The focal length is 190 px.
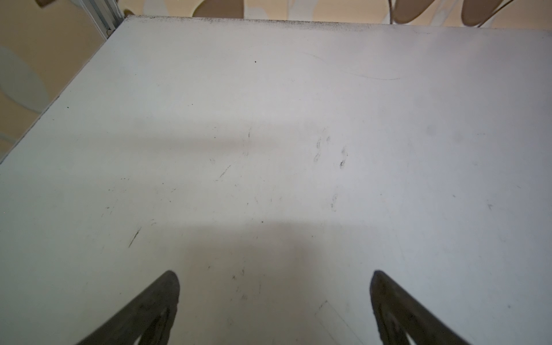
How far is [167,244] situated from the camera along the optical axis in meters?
0.144

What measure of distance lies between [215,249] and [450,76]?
1.154 ft

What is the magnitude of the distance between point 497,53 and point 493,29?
0.086m

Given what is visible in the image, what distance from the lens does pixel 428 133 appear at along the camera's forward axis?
0.676 feet

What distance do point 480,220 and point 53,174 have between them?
368 millimetres

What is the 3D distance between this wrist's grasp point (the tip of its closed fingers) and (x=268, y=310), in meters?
0.045

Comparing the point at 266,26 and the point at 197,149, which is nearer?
the point at 197,149

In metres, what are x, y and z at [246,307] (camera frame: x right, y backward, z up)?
(-0.019, -0.125, -0.082)

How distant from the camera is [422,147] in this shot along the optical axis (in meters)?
0.196

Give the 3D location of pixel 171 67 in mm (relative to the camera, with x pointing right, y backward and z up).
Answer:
(-138, -255, 129)

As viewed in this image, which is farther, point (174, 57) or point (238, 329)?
point (174, 57)

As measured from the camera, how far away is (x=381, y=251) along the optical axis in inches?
5.68

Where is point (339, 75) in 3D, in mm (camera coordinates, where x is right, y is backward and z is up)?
(84, -254, 118)

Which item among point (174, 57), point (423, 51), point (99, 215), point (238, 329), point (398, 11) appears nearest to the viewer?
point (238, 329)

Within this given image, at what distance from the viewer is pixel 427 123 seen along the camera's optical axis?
0.700 feet

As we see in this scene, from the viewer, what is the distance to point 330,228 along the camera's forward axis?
0.152 m

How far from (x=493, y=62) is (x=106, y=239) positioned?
19.94 inches

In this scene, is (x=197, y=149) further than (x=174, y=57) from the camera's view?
No

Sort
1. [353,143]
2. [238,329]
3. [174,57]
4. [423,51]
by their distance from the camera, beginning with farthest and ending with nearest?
1. [423,51]
2. [174,57]
3. [353,143]
4. [238,329]

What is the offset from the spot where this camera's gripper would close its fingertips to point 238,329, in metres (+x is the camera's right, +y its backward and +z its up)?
(-0.022, -0.025, -0.040)

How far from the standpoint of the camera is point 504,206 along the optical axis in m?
0.165

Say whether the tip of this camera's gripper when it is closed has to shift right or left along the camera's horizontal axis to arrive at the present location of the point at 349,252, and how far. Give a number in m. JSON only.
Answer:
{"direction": "right", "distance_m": 0.056}

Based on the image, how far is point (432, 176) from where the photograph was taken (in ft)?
0.585

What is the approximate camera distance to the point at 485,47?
0.305 m

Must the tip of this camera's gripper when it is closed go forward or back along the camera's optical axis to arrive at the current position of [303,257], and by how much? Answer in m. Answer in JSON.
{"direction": "forward", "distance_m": 0.047}

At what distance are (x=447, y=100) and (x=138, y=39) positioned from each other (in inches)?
16.97

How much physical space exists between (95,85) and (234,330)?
29.1cm
